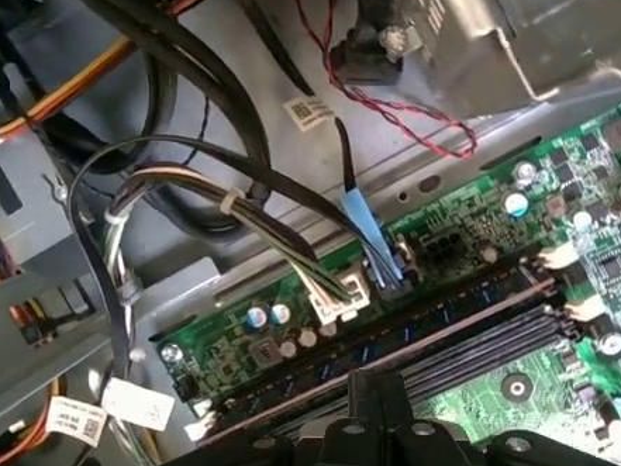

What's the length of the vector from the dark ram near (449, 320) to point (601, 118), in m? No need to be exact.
The vector from the dark ram near (449, 320) to point (601, 118) has a length of 0.09 m.
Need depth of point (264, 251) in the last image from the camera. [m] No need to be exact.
The estimated depth of point (264, 251) in the last image from the camera is 0.23 m.
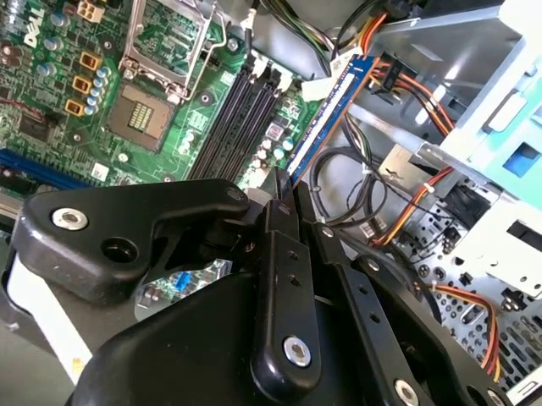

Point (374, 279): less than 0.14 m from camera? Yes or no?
Yes
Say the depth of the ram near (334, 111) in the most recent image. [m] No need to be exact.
From the lens, the ram near (334, 111) in the most recent image is about 0.16 m away.
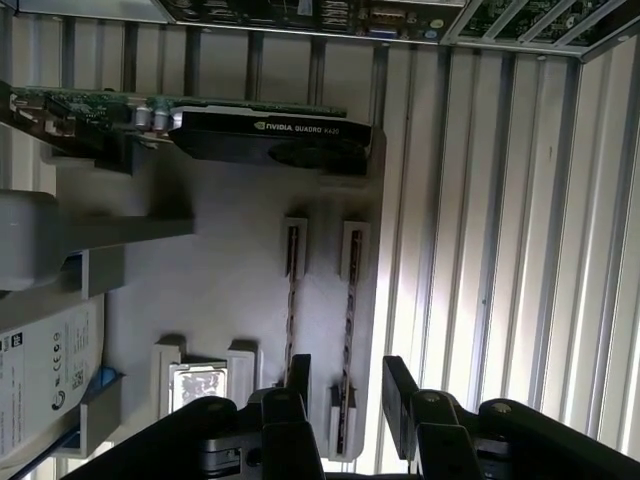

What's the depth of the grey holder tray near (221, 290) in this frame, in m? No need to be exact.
Relative to the camera, the grey holder tray near (221, 290) sits at a depth of 0.25 m.
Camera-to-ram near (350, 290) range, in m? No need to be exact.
The ram near (350, 290) lies at roughly 0.24 m from the camera.
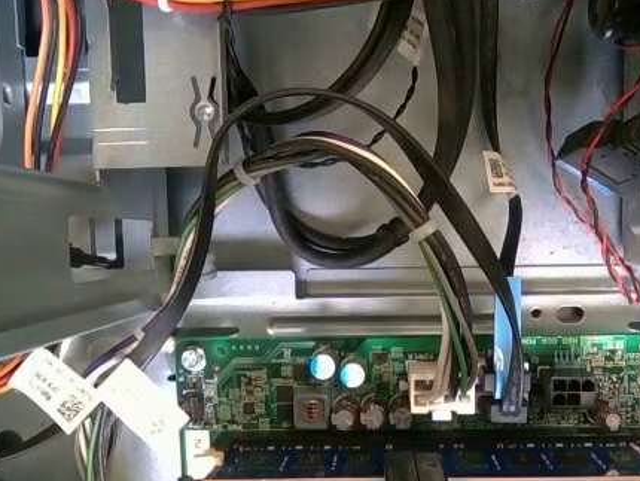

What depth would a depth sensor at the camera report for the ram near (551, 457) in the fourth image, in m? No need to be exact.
The depth of the ram near (551, 457) in the fourth image is 0.18 m.
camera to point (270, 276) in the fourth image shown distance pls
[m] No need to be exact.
Point (270, 276) in the fourth image shown lies at roughly 0.20 m from the camera.
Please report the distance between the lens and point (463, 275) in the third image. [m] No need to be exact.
From where the picture was taken, point (463, 275) in the third image is about 0.25 m away.
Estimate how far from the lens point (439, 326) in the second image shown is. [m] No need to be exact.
Looking through the camera, point (439, 326) in the second image shown is about 0.09 m away.
